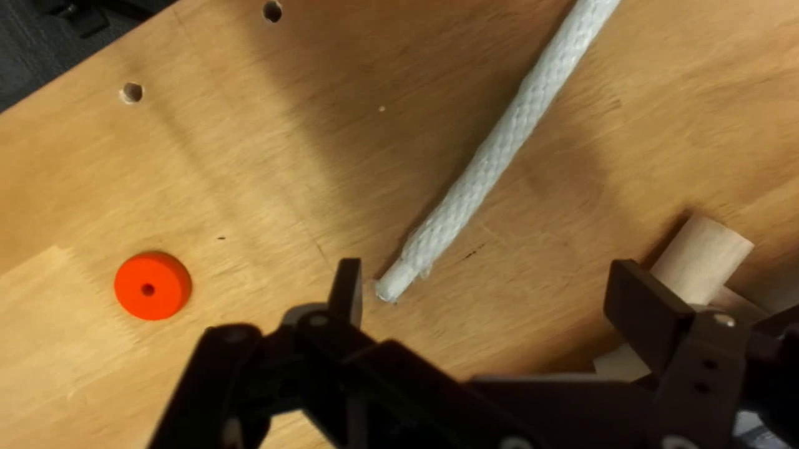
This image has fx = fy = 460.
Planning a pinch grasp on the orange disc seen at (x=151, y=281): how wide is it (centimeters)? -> Maybe 3.6 cm.
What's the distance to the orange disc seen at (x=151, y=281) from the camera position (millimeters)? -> Its depth is about 242 mm.
